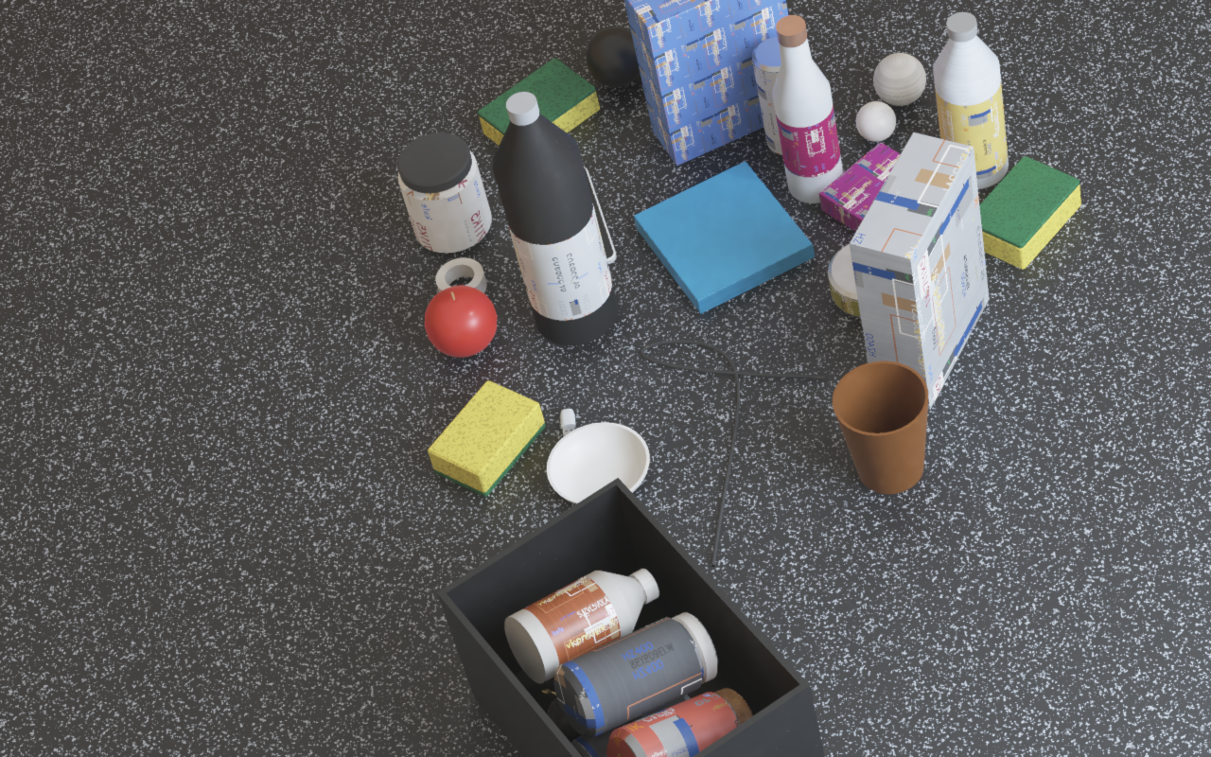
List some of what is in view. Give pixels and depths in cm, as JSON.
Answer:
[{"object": "plug", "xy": [568, 421], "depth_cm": 300.6}, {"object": "sponge", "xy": [1026, 211], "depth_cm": 304.7}]

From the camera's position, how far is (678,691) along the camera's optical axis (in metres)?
2.65

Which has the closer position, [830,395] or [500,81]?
[830,395]

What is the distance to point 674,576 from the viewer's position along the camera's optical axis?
2736mm

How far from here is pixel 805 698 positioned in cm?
256.9

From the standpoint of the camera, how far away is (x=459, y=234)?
3.17m

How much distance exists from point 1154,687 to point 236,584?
35.61 inches

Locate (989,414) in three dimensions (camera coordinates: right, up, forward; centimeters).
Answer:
(37.8, -3.6, 293.5)

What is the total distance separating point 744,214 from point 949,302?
0.30 m

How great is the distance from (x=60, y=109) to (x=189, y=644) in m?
0.81

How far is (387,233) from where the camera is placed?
10.606 ft

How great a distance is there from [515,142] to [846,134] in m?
0.47

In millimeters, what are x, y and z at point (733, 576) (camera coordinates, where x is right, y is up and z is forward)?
(123, -190, 2860)

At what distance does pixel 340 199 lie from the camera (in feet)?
10.76

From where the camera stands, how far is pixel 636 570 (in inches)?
111.61

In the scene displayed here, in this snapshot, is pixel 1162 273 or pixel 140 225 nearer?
pixel 1162 273

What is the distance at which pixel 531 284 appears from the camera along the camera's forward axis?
119.38 inches

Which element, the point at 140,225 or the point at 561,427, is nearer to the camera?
the point at 561,427
